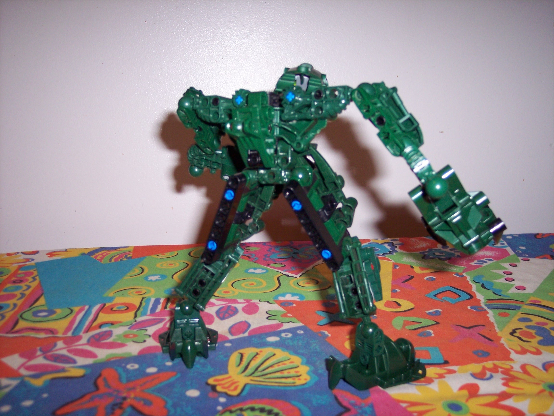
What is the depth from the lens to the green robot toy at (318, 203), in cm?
36.1
